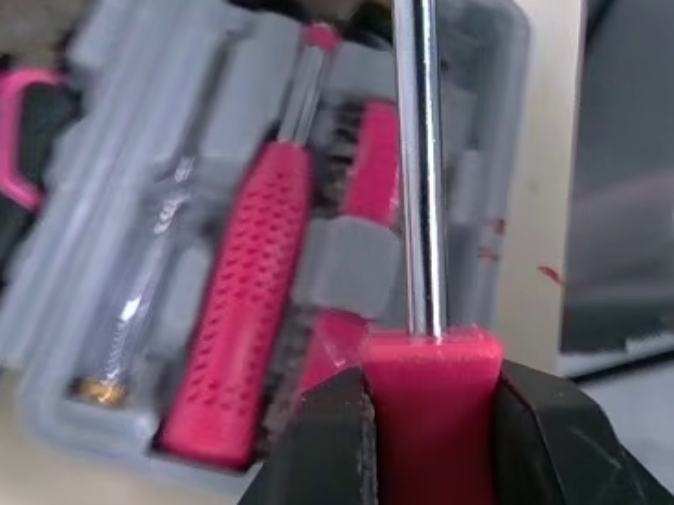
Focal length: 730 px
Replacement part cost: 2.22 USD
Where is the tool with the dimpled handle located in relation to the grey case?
The tool with the dimpled handle is in the grey case.
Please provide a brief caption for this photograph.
Gripper holding a tool above a toolbox
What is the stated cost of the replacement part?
2.22 USD
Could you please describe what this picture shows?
A dark gripper holds a pinkish-red handle with a shiny metal shaft above a grey tool case containing several tools.
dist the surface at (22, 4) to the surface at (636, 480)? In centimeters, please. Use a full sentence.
A straight line from the surface at (22, 4) to the surface at (636, 480) would be 22.4 cm long.
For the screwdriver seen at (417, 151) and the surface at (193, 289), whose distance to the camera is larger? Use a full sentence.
Measured from the camera, the farther of the screwdriver seen at (417, 151) and the surface at (193, 289) is the surface at (193, 289).
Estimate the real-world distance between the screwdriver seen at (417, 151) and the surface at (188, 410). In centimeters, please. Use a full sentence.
The straight-line distance between the screwdriver seen at (417, 151) and the surface at (188, 410) is 11.4 cm.
